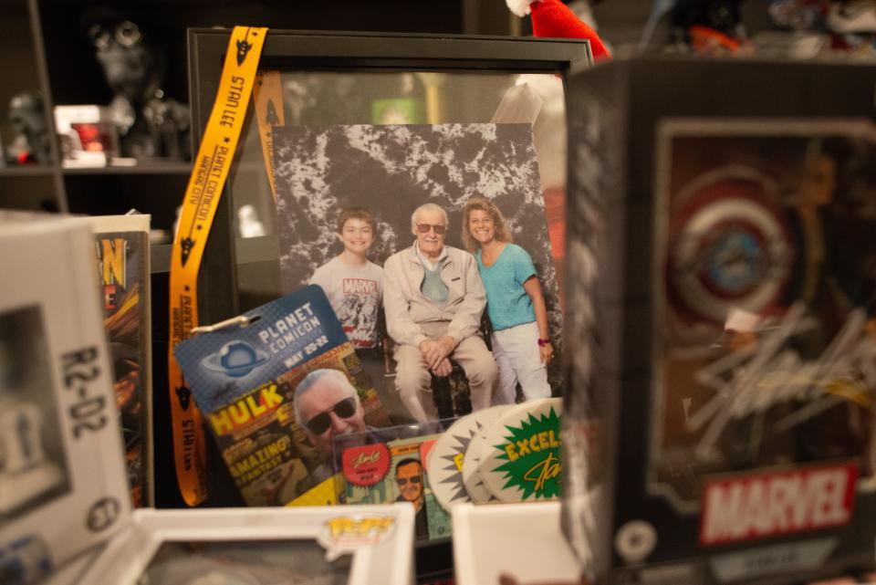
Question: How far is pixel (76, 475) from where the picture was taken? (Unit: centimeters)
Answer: Looks like 39.8 cm.

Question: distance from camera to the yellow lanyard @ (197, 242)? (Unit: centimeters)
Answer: Around 56.2 cm.

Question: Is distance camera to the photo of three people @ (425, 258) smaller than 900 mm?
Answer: Yes.

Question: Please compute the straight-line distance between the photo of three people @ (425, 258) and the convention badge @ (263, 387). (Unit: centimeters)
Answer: Straight line: 16.1 cm.

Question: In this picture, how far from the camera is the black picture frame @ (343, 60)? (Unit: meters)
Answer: Its depth is about 0.595 m.

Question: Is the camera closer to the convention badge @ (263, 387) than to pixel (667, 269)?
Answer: No.

